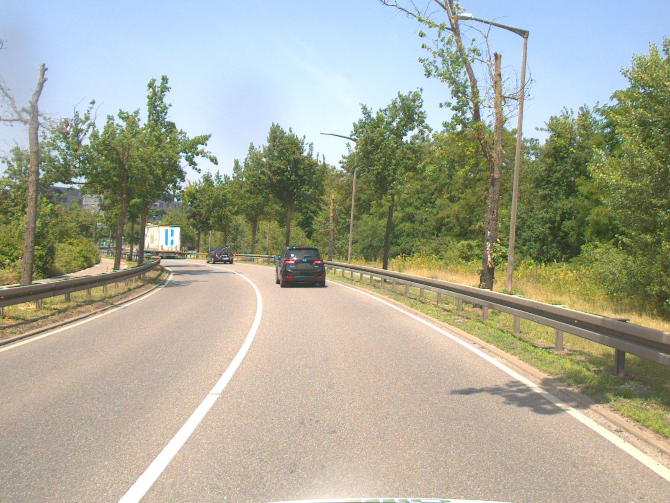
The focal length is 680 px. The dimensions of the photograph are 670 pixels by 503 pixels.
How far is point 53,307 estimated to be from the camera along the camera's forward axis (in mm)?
15233

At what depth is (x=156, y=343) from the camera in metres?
11.2

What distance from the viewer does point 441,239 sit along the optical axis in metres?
52.4

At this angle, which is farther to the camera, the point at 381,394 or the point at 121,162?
the point at 121,162

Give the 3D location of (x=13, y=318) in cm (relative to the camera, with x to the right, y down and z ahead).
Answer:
(-602, 120, 1293)

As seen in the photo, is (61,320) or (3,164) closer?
(61,320)

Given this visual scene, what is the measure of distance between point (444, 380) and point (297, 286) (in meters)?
19.2

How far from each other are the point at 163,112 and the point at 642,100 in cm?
2826

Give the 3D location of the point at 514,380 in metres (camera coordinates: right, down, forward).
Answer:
(2.14, 1.46, 7.97)

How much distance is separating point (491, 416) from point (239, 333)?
7323 mm

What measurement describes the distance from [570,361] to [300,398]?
12.4 ft

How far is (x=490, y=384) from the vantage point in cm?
796

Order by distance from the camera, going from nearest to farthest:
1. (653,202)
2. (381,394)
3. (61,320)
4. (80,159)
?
(381,394) < (61,320) < (653,202) < (80,159)

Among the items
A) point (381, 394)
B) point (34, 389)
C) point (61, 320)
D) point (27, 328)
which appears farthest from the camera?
point (61, 320)

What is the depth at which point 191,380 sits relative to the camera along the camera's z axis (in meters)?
8.18

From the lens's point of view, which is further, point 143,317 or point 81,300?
point 81,300

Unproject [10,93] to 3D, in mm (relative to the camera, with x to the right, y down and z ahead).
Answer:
(-7731, -3585, 16397)

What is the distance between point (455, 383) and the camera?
7982mm

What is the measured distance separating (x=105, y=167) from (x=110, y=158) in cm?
47

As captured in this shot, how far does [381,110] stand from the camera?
1124 inches

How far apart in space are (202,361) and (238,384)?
188 cm

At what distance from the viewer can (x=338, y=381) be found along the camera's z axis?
812cm

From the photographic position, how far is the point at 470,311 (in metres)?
15.9
